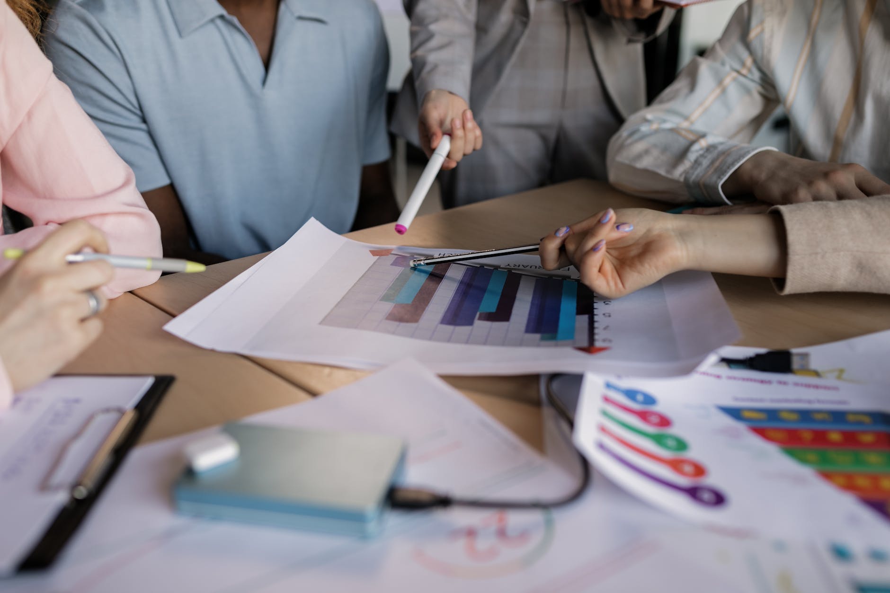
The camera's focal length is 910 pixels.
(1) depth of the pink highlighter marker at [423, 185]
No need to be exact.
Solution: 73cm
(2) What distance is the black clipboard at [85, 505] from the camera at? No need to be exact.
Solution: 44cm
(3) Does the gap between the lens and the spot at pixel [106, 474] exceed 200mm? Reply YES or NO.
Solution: YES
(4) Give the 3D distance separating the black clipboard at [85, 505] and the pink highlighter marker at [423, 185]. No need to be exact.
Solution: 38cm
